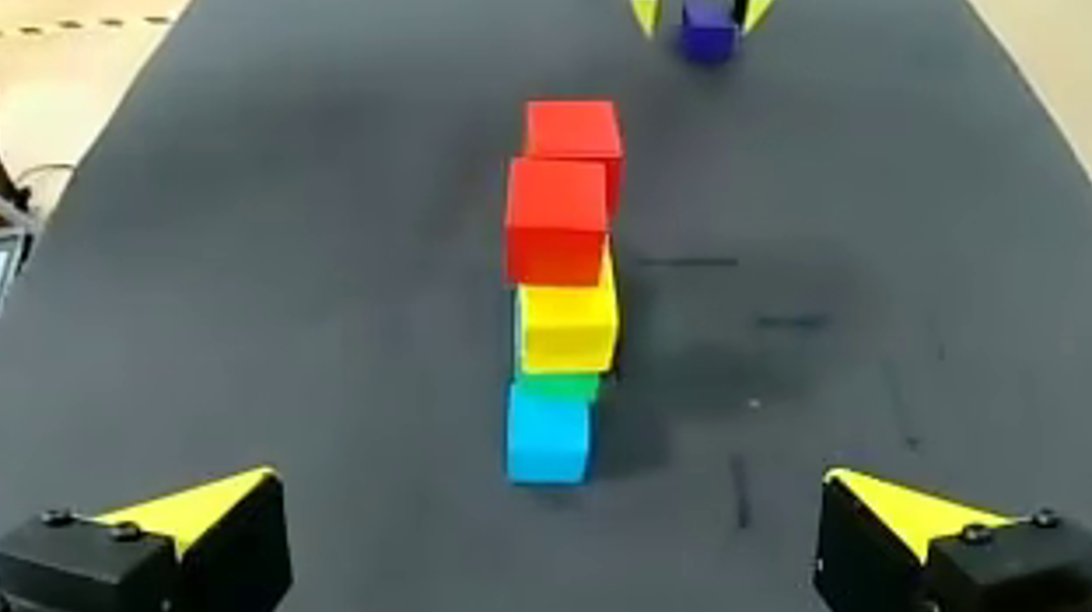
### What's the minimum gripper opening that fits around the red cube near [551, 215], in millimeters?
About 31 millimeters

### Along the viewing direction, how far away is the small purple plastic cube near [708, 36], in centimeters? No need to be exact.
About 48 centimeters

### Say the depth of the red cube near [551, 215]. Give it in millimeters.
About 225 millimeters

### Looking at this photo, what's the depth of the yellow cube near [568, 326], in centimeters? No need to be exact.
About 23 centimeters

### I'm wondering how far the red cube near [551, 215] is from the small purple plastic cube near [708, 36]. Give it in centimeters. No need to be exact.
About 30 centimeters

